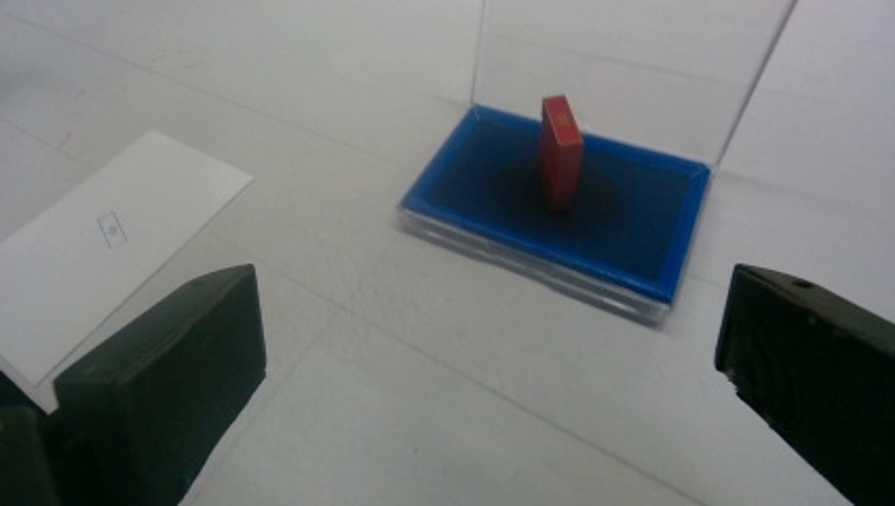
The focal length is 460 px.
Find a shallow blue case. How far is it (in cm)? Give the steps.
Pixel: (604, 251)
Opposite edges: (427, 169), (686, 246)
Apparent span = sqrt((686 - 427)**2 + (246 - 169)**2) = 270 px
True span ~ 13.1 cm
Depth = focal length * true span / apparent span = 460 * 13.1 / 270 = 22.3 cm
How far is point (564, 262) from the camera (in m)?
0.206
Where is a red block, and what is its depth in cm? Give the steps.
Pixel: (560, 133)
Opposite edges: (557, 210), (565, 98)
Apparent span = sqrt((565 - 557)**2 + (210 - 98)**2) = 112 px
True span ~ 5.1 cm
Depth = focal length * true span / apparent span = 460 * 5.1 / 112 = 20.9 cm
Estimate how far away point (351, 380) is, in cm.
20.0
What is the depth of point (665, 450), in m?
0.173
